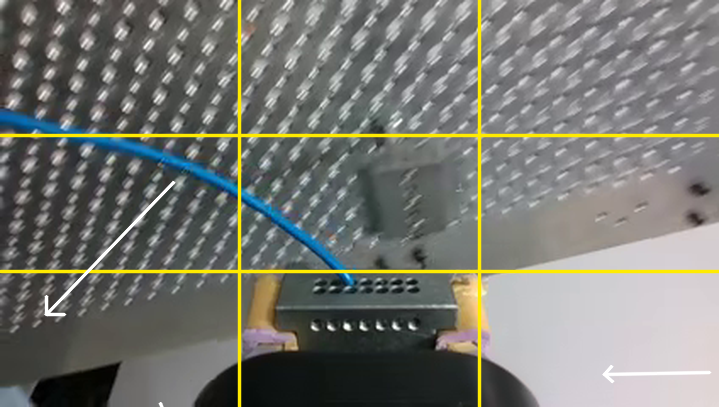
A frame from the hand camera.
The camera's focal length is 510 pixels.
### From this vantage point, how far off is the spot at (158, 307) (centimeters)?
40.4

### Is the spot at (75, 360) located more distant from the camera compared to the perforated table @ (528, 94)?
Yes.

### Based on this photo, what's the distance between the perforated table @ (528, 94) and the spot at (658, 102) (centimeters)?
8.6

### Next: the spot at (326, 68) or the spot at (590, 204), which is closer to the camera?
spot at (326, 68)

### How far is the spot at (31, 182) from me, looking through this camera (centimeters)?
32.4

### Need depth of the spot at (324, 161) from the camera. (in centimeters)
33.3

